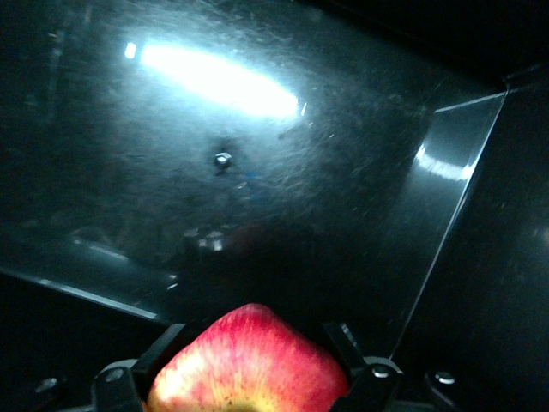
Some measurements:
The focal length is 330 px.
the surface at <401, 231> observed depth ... 199 mm.
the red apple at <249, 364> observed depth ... 108 mm.
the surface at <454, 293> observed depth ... 178 mm.
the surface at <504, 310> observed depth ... 145 mm.
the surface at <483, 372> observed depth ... 143 mm.
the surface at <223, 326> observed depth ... 121 mm.
